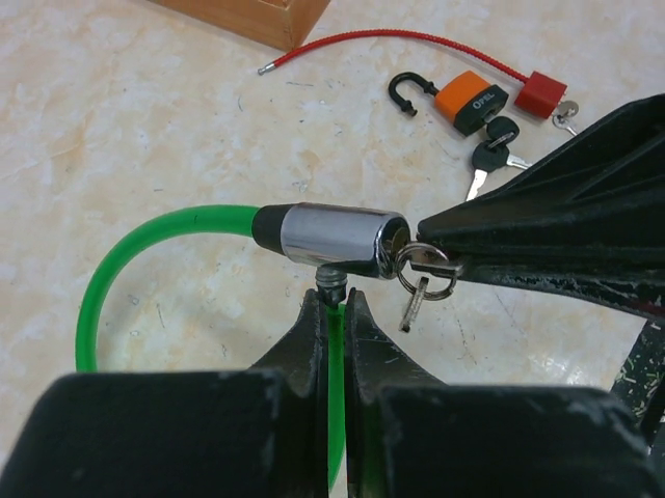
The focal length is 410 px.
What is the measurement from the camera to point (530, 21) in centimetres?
37.4

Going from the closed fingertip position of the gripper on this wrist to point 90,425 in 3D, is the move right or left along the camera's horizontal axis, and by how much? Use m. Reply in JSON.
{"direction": "left", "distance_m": 0.020}

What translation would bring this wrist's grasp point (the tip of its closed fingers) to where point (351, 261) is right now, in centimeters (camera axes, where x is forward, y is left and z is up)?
(-2.9, -0.3, 1.5)

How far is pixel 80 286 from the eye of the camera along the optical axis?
0.31 meters

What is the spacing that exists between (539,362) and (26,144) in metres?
0.45

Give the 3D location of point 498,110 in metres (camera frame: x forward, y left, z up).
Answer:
(0.333, -0.132, 0.115)

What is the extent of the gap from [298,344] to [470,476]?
0.222ft

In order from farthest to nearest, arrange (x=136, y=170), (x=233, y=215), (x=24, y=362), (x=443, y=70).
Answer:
(x=443, y=70), (x=136, y=170), (x=24, y=362), (x=233, y=215)

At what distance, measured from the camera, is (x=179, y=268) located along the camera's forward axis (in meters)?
0.31

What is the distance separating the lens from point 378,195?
32.3 cm

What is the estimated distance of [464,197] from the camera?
0.32 metres

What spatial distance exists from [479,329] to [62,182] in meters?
0.35

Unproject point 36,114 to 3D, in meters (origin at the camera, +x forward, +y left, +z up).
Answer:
(0.358, 0.269, 0.121)

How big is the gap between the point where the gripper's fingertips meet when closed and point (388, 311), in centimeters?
15.1

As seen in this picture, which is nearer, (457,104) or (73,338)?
(73,338)

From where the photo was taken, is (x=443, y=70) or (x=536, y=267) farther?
(x=443, y=70)

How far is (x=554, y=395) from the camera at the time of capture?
0.03 metres

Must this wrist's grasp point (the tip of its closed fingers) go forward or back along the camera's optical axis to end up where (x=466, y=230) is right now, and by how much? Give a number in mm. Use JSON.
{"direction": "back", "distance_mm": 39}

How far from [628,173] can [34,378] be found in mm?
362

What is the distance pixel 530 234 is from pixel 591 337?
0.23 m

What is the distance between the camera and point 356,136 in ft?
1.12

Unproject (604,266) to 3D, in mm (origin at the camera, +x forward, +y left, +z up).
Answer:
(94, -62, -4)

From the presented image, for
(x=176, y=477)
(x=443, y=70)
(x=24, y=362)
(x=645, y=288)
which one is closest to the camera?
(x=176, y=477)

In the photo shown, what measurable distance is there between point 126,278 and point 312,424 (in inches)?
11.98

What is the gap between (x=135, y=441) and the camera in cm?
3.1

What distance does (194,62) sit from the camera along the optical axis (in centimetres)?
37.1

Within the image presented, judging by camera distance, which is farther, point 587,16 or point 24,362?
point 587,16
